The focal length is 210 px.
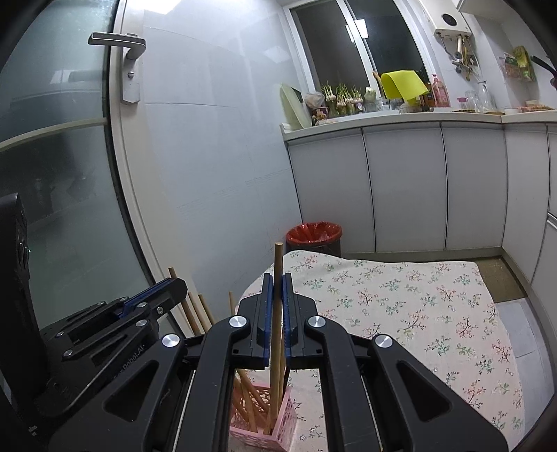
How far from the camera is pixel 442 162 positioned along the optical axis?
0.74 m

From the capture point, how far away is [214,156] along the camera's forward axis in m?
0.63

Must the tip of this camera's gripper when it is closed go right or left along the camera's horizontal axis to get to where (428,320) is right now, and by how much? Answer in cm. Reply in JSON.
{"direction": "right", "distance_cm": 29.8}

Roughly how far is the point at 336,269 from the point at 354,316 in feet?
0.61

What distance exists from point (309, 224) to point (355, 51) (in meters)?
1.45

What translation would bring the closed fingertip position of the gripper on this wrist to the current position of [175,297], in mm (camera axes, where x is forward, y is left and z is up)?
(13, 79, -16)

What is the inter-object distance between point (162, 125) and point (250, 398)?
1.986 feet

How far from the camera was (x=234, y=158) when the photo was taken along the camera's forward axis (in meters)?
0.72

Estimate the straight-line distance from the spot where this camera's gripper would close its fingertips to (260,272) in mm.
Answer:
721

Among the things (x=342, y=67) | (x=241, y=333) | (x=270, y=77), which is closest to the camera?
(x=241, y=333)

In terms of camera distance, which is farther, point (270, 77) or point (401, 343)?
point (270, 77)

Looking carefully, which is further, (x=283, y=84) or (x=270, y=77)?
(x=283, y=84)

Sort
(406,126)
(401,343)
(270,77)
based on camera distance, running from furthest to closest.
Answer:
(270,77) → (406,126) → (401,343)

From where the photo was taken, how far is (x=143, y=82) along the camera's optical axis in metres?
0.38

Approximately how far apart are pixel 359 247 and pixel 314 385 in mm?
908

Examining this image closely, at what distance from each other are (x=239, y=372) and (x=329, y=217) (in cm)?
98.4

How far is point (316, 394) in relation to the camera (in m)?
0.26

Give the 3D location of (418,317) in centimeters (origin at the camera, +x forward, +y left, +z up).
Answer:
(34.0, -28.5, -18.3)

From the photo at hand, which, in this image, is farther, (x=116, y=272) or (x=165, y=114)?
(x=165, y=114)

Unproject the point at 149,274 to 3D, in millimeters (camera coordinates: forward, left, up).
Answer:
(316, 223, -81)

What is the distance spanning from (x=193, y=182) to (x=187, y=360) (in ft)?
1.86

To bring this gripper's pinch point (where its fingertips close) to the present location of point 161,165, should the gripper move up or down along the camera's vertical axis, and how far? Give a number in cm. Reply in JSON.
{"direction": "up", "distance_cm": 19.2}

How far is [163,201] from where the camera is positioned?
0.34 meters

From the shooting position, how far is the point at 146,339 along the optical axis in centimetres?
8.0

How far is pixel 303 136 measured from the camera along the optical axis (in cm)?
100.6

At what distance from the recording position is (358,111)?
1317mm

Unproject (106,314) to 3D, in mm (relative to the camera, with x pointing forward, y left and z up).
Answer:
(105, 121, -61)
